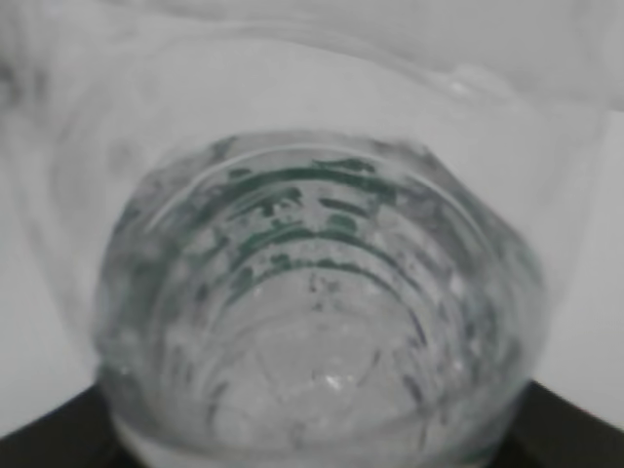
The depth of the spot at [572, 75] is 37.0 cm.
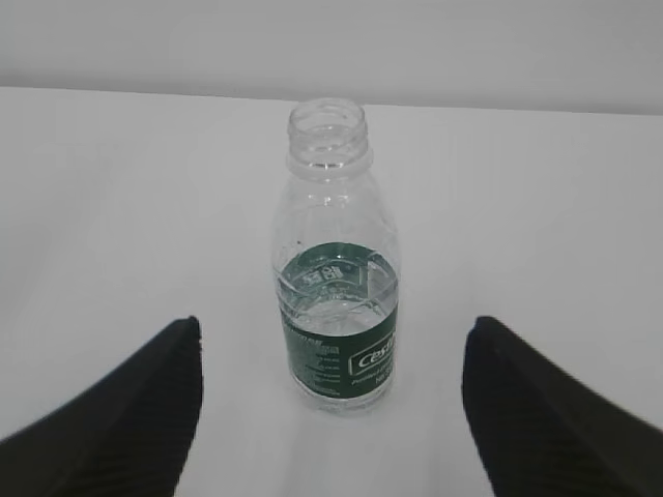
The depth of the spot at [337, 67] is 51.5 cm.
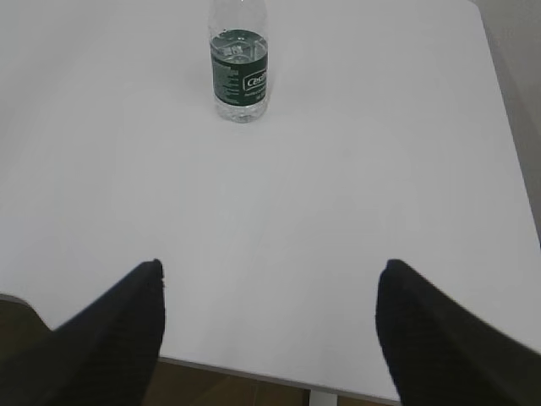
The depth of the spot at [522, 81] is 73.4 cm.
